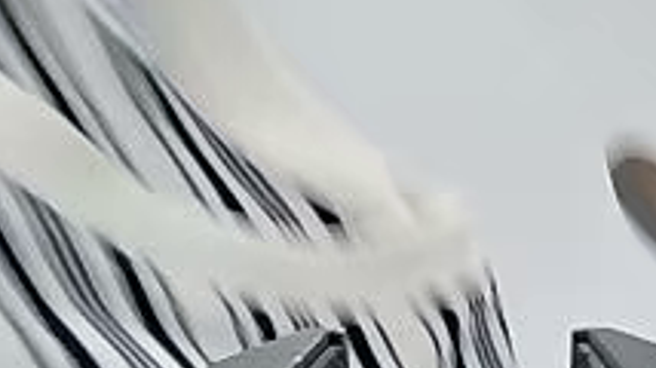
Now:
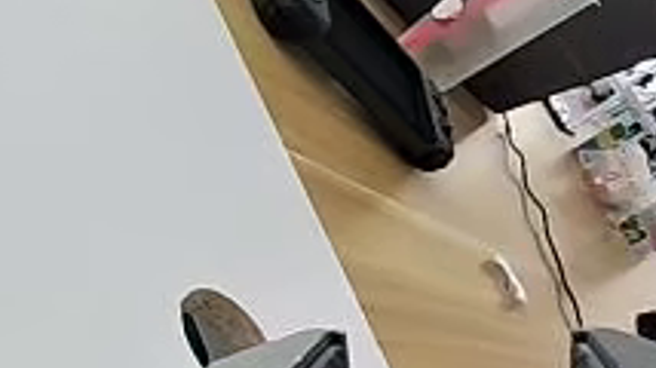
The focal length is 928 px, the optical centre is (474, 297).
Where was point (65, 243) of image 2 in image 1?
[510, 100]
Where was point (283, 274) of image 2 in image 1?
out of view
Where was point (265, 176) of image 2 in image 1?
out of view
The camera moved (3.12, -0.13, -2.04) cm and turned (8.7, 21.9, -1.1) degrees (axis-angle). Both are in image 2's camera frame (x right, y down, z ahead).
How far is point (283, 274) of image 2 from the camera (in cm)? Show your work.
In image 1: out of view, so can't triangulate
Depth ≈ 39.3 cm
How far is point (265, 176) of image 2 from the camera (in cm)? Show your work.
In image 1: out of view, so can't triangulate
Depth ≈ 43.1 cm
